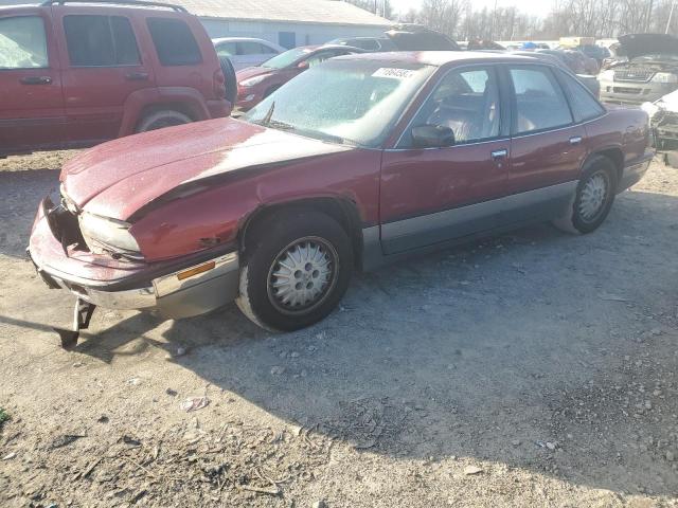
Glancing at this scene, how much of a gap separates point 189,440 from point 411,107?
8.27ft

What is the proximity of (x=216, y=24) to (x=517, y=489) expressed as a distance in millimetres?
28091

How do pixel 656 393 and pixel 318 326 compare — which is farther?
pixel 318 326

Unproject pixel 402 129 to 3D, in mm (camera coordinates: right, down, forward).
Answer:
(420, -830, 3713)

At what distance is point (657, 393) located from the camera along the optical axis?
10.1ft

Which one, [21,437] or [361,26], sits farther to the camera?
[361,26]

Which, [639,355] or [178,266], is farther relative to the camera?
[639,355]

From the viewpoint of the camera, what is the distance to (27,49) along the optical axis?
6215mm

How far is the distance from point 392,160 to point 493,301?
1304mm

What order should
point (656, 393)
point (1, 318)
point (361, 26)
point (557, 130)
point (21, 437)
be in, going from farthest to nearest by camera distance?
1. point (361, 26)
2. point (557, 130)
3. point (1, 318)
4. point (656, 393)
5. point (21, 437)

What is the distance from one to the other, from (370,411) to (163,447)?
1016 mm

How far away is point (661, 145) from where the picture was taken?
7898 mm

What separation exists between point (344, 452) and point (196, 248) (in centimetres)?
129

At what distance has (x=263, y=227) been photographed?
3.24 meters

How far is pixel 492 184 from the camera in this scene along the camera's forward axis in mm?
4285

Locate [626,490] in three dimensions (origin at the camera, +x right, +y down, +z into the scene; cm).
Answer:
(125, 103, 243)

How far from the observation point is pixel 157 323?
3627 mm

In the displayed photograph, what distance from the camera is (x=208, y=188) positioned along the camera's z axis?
300 cm

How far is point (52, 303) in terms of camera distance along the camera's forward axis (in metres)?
3.82

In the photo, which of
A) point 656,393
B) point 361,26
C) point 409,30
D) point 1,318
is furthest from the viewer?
point 361,26

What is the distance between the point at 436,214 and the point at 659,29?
234 feet

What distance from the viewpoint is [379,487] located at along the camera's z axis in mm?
2400

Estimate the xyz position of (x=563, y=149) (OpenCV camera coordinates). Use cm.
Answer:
(192, -89, 476)
